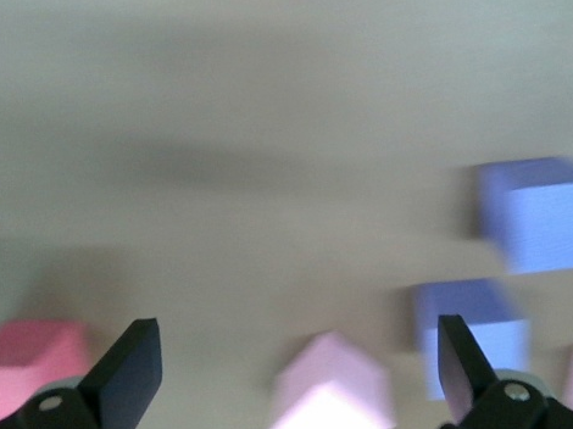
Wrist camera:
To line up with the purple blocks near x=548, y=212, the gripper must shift right.
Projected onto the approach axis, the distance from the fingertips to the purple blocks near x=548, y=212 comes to 142 mm.
